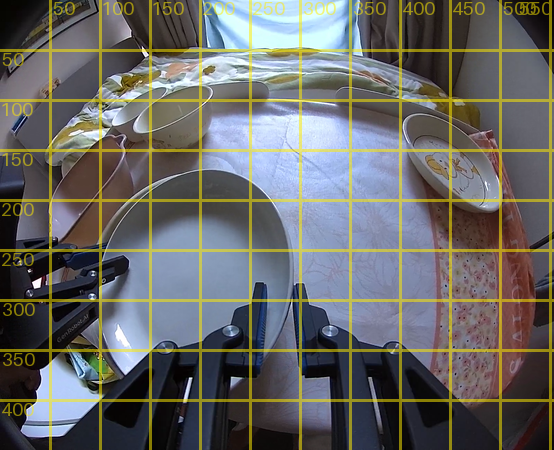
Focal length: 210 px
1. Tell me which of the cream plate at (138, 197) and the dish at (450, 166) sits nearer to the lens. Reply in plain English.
Should be the cream plate.
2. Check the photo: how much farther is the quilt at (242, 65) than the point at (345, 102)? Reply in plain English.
Around 47.6 cm deeper.
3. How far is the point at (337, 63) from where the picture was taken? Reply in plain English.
I'd estimate 68.1 cm.
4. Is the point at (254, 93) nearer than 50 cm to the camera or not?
Yes
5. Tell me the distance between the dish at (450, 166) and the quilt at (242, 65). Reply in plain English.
Around 95.3 cm, point to point.
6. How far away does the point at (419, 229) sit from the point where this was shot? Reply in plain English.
About 18.1 cm.
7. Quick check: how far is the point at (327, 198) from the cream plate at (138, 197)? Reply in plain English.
About 19.3 cm, straight-line.
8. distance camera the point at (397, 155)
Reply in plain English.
I'd estimate 22.7 cm.
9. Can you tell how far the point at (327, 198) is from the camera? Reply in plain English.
Approximately 20.4 cm.
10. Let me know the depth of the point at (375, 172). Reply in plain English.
I'd say 21.6 cm.
